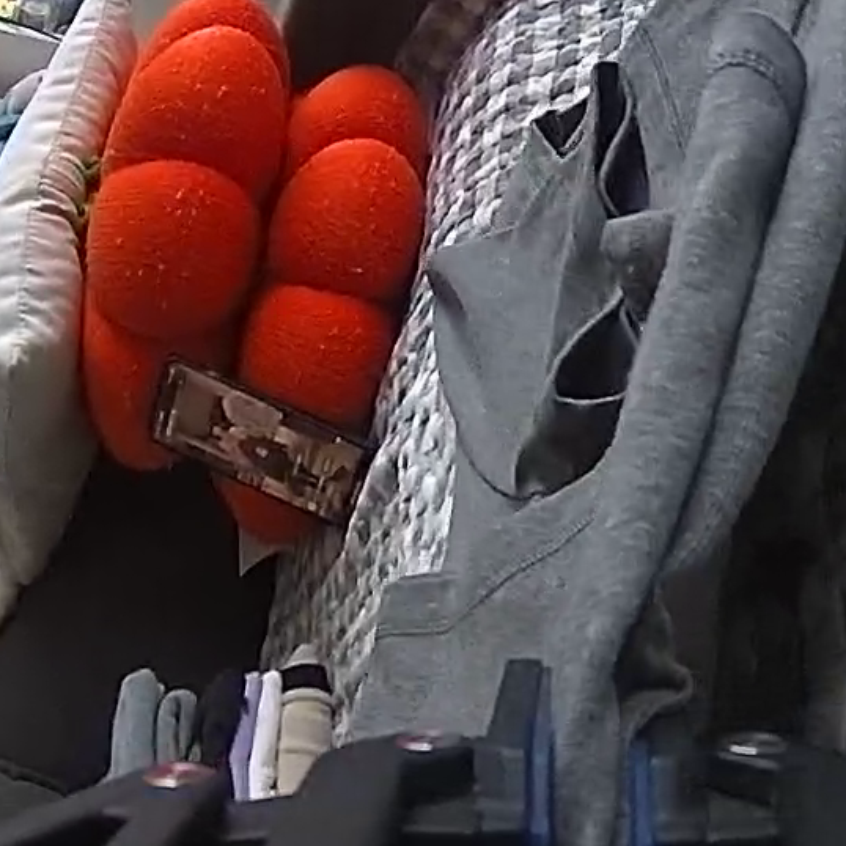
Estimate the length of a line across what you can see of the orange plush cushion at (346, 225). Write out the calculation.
Real size ≈ 11.0 cm
Edge pixels: (333, 290), (366, 138)
Apparent size = √((366 - 333)² + (290 - 138)²) = 156 px
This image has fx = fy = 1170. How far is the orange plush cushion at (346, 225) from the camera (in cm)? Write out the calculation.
Depth = focal length × real size / apparent size = 1170 × 11.0 / 156 = 82.5 cm
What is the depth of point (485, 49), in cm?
81.5
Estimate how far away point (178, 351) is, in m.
0.776
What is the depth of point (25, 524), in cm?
93.1
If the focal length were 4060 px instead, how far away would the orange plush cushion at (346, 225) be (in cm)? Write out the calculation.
Depth = focal length × real size / apparent size = 4060 × 11.0 / 156 = 286.3 cm
